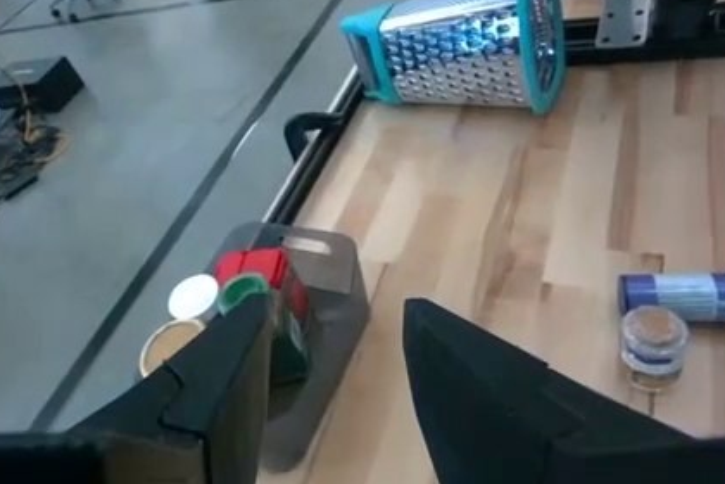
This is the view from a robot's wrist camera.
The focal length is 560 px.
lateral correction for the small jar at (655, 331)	right
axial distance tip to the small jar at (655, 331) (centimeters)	22
